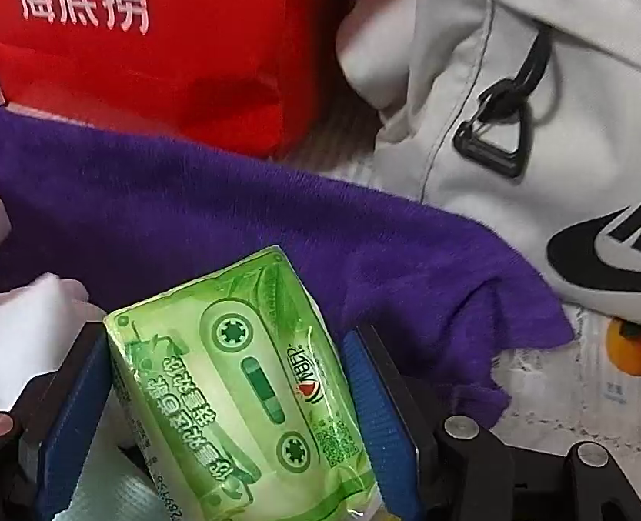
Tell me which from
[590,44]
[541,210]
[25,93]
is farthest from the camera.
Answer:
[25,93]

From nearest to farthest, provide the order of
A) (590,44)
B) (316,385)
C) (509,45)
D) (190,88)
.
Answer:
(316,385), (590,44), (509,45), (190,88)

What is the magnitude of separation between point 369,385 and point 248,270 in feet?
0.144

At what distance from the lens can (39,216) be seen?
0.212 metres

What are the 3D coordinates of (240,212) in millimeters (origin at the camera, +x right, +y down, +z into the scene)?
(-37, -22, 217)

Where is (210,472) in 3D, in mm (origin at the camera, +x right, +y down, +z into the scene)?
(-22, 48, 97)

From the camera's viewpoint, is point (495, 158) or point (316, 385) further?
point (495, 158)

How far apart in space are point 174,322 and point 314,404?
39 millimetres

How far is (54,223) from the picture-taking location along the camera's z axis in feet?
0.696

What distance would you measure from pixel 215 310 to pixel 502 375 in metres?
0.148

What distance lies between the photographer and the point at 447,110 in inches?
7.60

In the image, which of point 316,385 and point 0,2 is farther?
point 0,2

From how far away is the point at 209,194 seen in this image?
0.214m

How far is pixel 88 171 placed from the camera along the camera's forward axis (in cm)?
21.5

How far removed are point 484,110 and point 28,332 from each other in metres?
0.183

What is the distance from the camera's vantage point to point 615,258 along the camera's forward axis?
18.5cm

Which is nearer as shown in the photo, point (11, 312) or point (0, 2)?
point (11, 312)

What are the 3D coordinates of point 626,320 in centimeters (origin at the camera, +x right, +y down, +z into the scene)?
(17.6, 3.8, 22.8)

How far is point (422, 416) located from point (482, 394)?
81mm

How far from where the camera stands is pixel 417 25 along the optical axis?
7.24 inches

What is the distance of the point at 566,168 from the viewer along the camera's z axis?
17.3cm

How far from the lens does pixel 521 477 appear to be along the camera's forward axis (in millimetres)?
73

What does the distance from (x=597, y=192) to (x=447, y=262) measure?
0.072 m
